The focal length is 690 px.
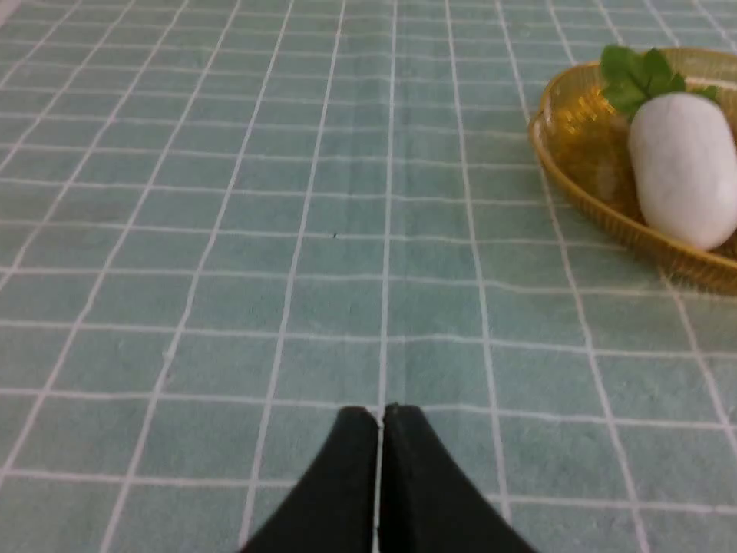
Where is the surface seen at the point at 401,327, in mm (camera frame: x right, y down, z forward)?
(16, 24, 329)

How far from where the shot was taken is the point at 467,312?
0.338 meters

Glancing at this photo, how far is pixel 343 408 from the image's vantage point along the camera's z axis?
0.291 meters

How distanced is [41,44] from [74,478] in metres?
0.428

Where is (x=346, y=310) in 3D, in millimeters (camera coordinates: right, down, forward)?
(-11, 17, 337)

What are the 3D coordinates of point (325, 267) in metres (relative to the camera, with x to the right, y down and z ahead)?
(-0.022, -0.005, 0.362)

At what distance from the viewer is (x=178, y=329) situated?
1.055 feet

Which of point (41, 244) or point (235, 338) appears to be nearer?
point (235, 338)

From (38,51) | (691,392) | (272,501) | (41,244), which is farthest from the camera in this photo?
(38,51)

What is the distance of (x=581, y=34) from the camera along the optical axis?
61.4cm

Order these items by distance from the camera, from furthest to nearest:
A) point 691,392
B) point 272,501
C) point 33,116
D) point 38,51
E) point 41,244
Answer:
point 38,51 → point 33,116 → point 41,244 → point 691,392 → point 272,501

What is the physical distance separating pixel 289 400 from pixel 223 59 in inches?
13.91

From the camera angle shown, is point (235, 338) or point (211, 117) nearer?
point (235, 338)

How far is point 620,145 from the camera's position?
458 millimetres

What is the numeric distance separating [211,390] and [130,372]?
3.7cm

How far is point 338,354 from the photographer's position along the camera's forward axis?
12.36 inches

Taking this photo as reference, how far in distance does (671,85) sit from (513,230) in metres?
0.164

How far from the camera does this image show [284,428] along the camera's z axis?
0.281 metres

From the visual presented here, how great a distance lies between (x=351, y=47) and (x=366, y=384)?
1.207 ft

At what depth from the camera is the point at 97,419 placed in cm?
28.0

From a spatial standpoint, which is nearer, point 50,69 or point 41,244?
point 41,244

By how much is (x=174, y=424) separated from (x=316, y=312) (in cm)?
8.7

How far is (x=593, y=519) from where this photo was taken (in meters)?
0.254
